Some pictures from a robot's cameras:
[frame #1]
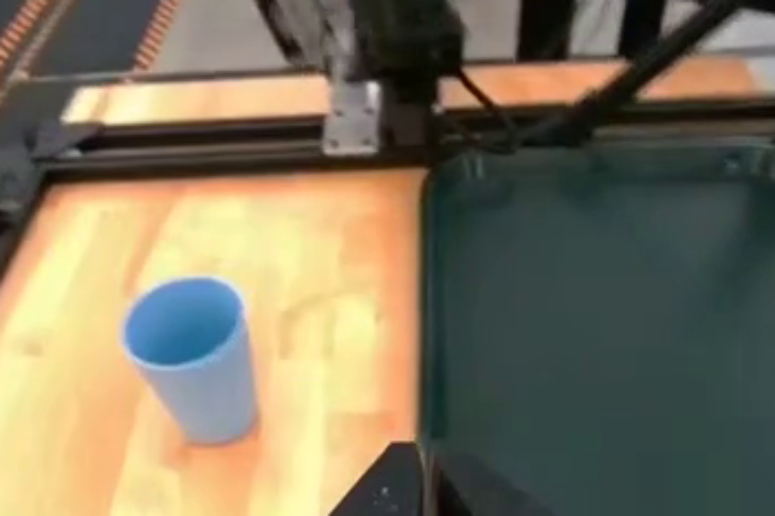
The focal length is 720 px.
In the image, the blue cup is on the left.
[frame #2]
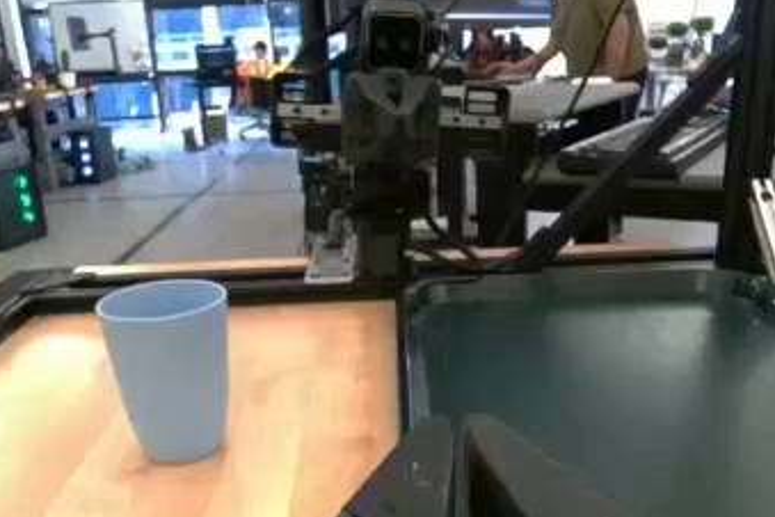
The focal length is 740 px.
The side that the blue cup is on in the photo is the left.
